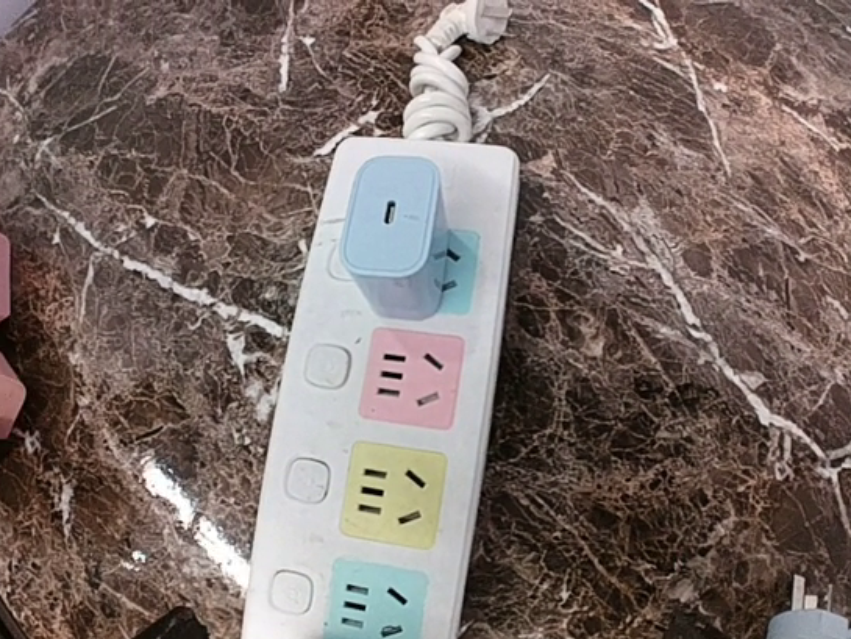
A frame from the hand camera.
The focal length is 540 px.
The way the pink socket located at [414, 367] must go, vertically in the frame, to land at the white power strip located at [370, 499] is down.
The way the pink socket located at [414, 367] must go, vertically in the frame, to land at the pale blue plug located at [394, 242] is up.
